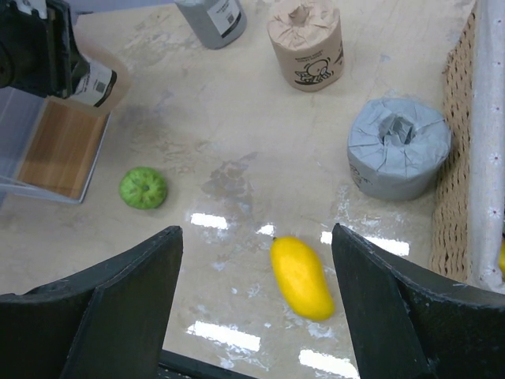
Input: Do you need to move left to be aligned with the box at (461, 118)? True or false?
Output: false
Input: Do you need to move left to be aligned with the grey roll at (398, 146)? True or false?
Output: false
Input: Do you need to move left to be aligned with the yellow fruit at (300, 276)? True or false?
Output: false
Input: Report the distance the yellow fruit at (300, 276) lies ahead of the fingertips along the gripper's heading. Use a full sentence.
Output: Looking down the gripper's axis, the fingertips are behind the yellow fruit at (300, 276) by 9.2 centimetres.
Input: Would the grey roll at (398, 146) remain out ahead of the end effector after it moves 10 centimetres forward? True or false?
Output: true
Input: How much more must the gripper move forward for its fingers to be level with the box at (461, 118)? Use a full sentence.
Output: The gripper's remaining advance to be level with the box at (461, 118) is 22.1 centimetres.
